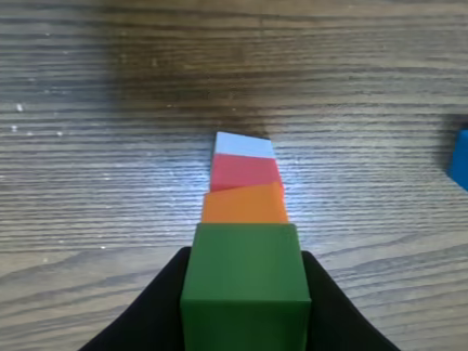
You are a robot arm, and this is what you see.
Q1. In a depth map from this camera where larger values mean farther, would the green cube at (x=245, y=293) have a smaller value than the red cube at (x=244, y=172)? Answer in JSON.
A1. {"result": "yes"}

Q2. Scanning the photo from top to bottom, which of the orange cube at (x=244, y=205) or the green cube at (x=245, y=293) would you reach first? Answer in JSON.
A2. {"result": "the orange cube"}

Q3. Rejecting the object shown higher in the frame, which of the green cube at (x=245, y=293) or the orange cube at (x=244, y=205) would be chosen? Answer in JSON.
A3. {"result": "the green cube"}

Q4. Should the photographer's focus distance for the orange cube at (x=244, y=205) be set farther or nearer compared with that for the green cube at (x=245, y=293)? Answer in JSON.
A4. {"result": "farther"}

